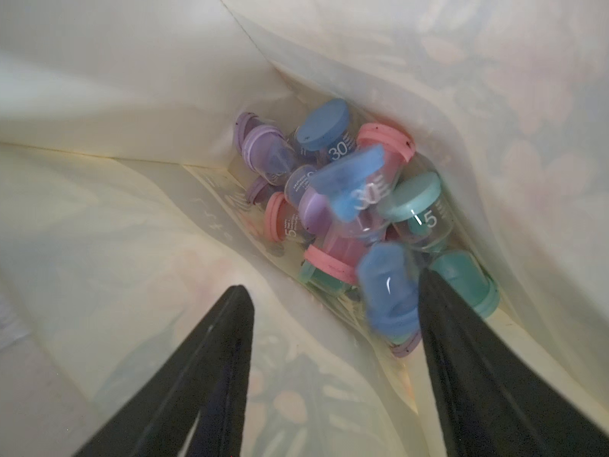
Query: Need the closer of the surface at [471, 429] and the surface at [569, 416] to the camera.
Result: surface at [569, 416]
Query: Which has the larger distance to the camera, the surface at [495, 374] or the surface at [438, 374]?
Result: surface at [438, 374]
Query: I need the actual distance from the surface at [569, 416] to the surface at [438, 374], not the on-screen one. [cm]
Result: 3.6
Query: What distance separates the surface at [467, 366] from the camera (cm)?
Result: 6.3
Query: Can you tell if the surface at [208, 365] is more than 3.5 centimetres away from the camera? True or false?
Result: True.
